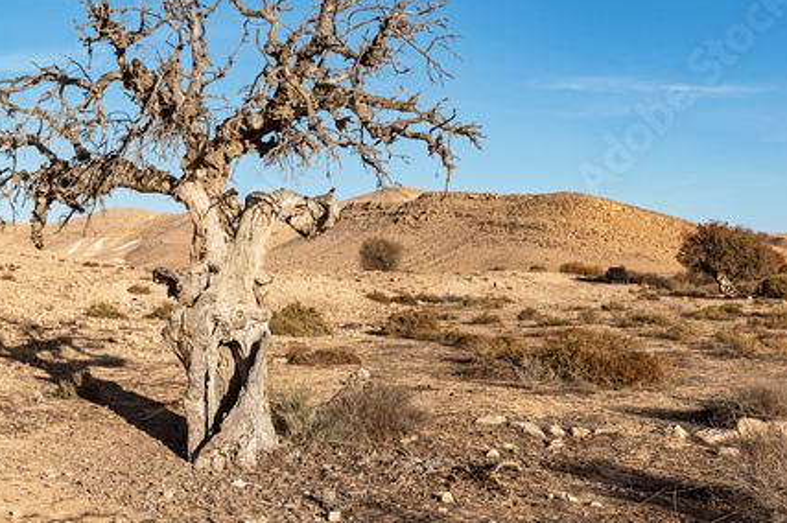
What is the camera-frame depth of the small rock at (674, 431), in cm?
889.1
